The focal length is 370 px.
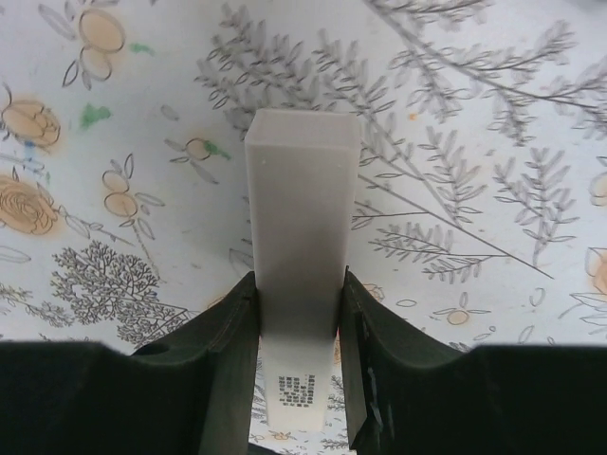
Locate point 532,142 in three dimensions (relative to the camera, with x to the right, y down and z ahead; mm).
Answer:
(74, -29, 120)

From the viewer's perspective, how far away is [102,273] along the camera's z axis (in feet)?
0.545

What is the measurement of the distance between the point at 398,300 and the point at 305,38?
0.112 meters

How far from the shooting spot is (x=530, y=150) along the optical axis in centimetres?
12.1

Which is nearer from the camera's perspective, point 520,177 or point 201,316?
point 201,316

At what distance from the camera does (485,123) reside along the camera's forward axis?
11.7 cm

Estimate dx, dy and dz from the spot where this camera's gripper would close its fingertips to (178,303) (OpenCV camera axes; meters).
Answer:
(-0.057, 0.015, 0.025)

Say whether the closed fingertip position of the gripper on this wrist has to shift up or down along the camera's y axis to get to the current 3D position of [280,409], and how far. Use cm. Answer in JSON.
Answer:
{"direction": "down", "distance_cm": 6.2}

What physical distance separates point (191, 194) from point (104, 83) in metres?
0.045

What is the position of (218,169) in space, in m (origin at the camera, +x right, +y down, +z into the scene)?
(-0.030, -0.022, 0.132)

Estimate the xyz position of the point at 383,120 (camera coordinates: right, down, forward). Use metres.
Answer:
(0.025, -0.035, 0.119)

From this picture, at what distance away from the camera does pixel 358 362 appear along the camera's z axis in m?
0.092

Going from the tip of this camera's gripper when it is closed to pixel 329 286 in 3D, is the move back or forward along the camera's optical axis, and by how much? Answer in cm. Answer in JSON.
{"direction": "back", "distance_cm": 2.8}

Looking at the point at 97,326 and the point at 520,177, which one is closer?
the point at 520,177

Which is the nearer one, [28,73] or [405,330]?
[405,330]

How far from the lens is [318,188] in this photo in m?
0.099

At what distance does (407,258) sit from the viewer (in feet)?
0.493

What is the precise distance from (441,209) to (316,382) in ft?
0.281

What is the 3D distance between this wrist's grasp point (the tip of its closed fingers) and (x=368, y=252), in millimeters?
29

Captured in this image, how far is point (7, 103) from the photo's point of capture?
0.404 ft

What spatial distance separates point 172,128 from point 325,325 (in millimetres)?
86

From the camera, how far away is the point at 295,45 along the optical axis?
0.353ft

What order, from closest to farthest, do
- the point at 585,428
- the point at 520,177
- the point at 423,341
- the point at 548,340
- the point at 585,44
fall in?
the point at 585,428, the point at 423,341, the point at 585,44, the point at 520,177, the point at 548,340

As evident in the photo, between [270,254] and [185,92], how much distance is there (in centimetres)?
5.8

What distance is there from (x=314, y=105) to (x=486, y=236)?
3.23 inches

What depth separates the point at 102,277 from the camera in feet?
0.549

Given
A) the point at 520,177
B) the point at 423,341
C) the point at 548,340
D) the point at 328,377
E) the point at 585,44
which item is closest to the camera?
the point at 423,341
